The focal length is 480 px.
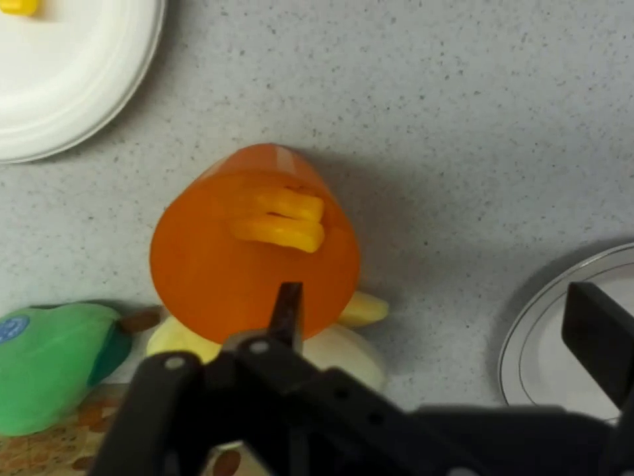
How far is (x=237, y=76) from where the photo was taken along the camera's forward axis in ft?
0.738

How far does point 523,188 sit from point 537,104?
44mm

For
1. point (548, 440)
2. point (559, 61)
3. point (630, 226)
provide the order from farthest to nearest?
point (630, 226)
point (559, 61)
point (548, 440)

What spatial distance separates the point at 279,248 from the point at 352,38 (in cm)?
10.1

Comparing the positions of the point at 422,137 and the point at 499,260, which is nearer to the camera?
the point at 422,137

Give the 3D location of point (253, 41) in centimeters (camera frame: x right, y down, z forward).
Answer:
(-2.8, -8.8, 21.9)

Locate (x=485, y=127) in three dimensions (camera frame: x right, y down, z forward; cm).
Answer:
(8.4, -5.6, 24.0)

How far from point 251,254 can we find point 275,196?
2.7cm

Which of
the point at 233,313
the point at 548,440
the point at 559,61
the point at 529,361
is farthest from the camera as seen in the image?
the point at 529,361

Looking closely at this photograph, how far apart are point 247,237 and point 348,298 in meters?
0.049

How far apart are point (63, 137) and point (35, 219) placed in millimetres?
62

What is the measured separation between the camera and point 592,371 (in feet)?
0.456

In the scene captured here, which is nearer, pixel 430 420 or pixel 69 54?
pixel 430 420

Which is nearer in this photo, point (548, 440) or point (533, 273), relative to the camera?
point (548, 440)

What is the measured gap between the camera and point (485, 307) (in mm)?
290

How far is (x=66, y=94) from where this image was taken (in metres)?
0.216

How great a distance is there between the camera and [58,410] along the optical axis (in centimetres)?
25.2

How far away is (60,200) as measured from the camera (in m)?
0.250

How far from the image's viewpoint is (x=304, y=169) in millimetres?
205

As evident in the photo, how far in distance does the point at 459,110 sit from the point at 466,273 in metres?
0.095

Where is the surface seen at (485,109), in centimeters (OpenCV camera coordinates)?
(8.3, -6.3, 23.6)

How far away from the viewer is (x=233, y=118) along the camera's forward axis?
233mm

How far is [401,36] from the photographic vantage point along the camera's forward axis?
22.0cm
